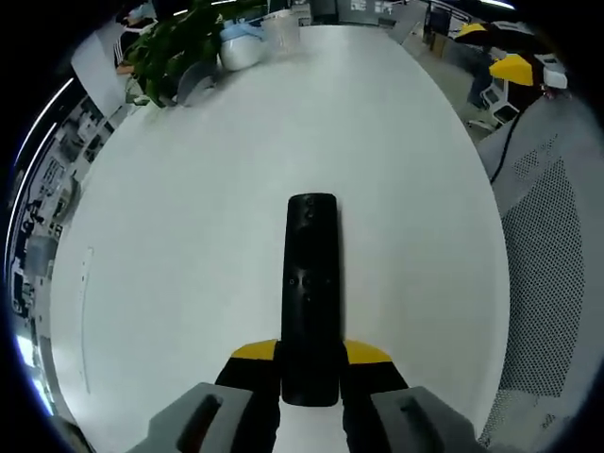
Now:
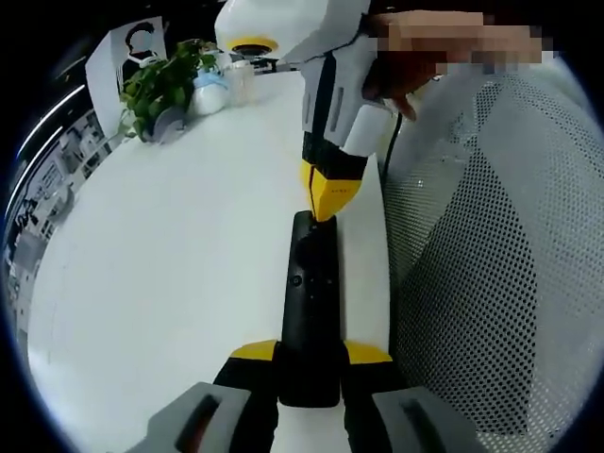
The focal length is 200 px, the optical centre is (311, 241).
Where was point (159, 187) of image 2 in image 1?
[211, 162]
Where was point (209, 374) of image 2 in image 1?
hidden
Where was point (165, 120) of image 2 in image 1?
[192, 77]
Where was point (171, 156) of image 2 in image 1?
[210, 119]
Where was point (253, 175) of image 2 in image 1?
[364, 152]
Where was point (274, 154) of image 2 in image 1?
[374, 125]
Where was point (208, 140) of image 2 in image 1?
[261, 97]
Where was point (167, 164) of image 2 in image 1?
[210, 130]
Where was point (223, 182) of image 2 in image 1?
[323, 159]
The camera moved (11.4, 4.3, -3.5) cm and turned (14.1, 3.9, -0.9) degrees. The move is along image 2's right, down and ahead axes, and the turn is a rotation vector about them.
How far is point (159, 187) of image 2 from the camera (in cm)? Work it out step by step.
Match in image 1: (211, 162)
Lens distortion: too large to triangulate
Depth by eye ≈ 24.3 cm
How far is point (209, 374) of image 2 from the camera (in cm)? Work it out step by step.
Match in image 1: hidden, so can't triangulate
Depth by eye ≈ 10.9 cm
